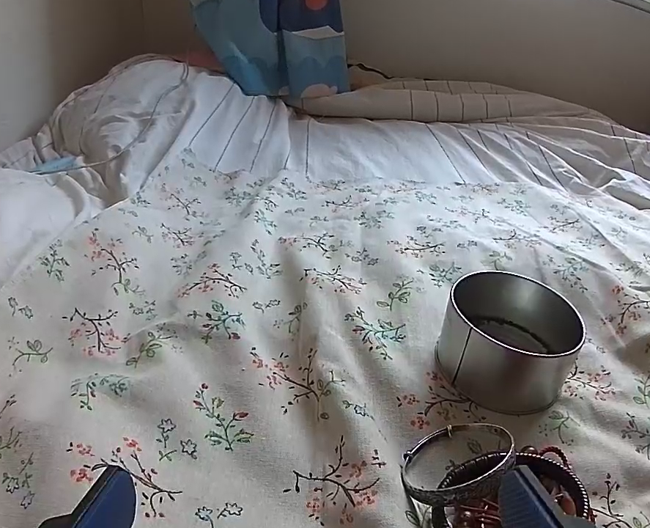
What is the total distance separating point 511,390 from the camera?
0.851 feet

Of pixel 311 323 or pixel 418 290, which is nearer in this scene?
pixel 311 323

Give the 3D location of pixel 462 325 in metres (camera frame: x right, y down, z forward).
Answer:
(0.086, 0.037, 0.274)

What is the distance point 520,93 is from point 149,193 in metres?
0.855

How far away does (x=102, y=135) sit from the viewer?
0.643 meters

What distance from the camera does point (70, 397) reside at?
220 millimetres

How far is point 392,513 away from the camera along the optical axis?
0.182 metres

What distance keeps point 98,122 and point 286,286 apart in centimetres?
51.2

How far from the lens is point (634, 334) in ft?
1.020

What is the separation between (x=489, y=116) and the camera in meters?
0.910

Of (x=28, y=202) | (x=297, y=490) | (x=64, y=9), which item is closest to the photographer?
(x=297, y=490)

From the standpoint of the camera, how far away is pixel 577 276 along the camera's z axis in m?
0.384

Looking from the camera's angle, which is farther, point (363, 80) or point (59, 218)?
point (363, 80)

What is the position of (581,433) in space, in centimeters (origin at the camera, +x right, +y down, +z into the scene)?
(16.7, 10.2, 24.2)

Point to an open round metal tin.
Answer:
(510, 342)

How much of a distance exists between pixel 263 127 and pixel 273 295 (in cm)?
50.7

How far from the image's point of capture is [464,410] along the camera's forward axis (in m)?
0.269

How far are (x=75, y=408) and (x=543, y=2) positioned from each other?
1299 mm
